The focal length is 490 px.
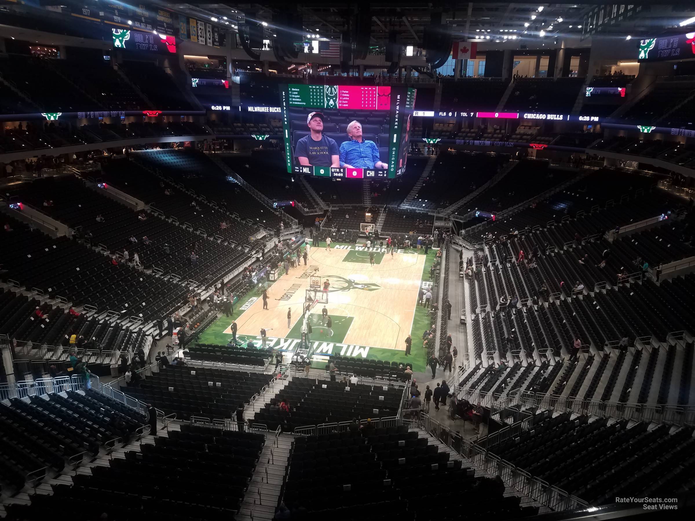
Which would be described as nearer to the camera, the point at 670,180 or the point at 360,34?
the point at 360,34

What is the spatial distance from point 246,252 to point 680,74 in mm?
30947

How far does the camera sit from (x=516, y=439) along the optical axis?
11.3m

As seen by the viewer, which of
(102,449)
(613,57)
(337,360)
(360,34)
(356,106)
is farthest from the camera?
(613,57)

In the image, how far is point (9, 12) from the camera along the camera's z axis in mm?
28203

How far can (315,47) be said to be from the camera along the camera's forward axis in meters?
33.9

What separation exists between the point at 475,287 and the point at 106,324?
17.6 metres

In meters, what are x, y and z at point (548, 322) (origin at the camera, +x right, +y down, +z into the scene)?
(8.02, 2.48, 19.47)

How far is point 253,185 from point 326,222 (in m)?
7.59

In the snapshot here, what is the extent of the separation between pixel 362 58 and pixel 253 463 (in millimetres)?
8243

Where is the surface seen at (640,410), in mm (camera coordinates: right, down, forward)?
(7108, 3636, 11844)

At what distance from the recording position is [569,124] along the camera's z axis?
4147 centimetres

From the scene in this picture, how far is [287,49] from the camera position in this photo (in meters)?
7.12

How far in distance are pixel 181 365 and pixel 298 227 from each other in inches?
852

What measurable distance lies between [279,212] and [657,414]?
3128 cm

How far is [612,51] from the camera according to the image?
37125 millimetres

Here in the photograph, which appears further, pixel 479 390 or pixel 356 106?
pixel 356 106

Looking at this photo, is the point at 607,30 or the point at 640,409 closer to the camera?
the point at 640,409

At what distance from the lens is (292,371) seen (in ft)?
57.1

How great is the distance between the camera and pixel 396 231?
38.1 meters

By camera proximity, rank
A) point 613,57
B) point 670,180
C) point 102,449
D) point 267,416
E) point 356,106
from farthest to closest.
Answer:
point 613,57 → point 670,180 → point 356,106 → point 267,416 → point 102,449

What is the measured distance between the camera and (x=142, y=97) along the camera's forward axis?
1444 inches

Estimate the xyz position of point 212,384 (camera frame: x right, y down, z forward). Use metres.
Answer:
(-4.18, 3.86, 15.14)
